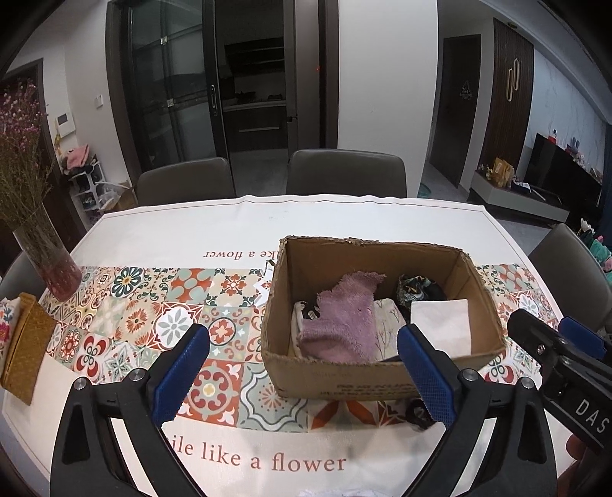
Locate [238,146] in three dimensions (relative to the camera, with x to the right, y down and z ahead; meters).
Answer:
(-0.951, -1.686, 3.100)

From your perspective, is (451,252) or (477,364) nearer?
(477,364)

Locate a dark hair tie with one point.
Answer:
(419, 414)

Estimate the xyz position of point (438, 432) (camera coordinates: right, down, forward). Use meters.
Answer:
(0.183, 0.234, 0.214)

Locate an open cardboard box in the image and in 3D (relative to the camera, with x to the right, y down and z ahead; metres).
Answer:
(337, 376), at (0.029, 0.100, 0.183)

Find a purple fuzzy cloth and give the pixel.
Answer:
(340, 317)

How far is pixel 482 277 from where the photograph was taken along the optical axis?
414 mm

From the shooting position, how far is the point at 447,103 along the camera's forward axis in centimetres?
229.0

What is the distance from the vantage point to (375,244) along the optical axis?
0.27m

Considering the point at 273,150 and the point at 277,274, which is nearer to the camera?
the point at 277,274

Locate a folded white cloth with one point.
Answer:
[439,321]

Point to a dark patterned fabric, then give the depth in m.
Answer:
(416, 286), 0.267 m

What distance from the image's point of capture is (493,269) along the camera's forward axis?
430mm

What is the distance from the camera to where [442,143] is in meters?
2.66

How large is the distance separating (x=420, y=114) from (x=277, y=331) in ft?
4.86

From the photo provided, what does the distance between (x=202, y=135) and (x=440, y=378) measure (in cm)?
175.5

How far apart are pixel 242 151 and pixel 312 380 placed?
3.58 m

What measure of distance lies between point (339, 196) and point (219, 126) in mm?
1144

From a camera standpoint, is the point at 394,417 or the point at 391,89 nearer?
the point at 394,417

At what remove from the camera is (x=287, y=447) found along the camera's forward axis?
0.731ft

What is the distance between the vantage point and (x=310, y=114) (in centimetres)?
131.5

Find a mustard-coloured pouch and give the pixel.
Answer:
(23,344)

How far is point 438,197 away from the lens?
2.23 m
